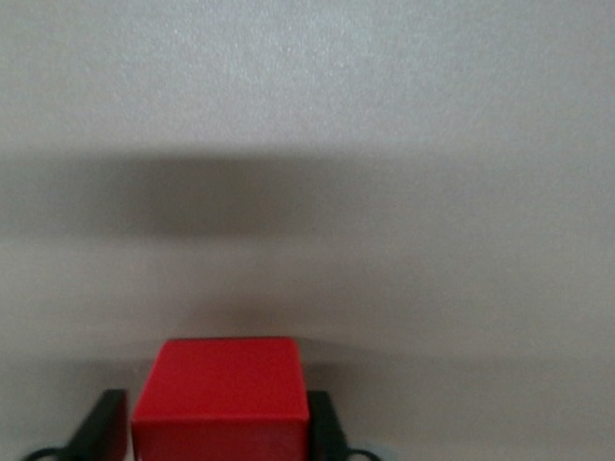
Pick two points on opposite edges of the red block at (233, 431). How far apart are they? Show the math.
Actual size: about 4.8 cm
Endpoints: (132, 431), (307, 431)
Size in pixels = 307 - 132 = 175 px
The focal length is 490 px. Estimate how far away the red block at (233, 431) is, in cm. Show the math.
Depth = focal length * actual size / size in pixels = 490 * 4.8 / 175 = 13.4 cm
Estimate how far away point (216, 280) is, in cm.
16.9
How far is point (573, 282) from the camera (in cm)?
16.8
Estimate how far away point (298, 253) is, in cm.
16.7
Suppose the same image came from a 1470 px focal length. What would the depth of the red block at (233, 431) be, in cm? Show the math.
Depth = focal length * actual size / size in pixels = 1470 * 4.8 / 175 = 40.3 cm
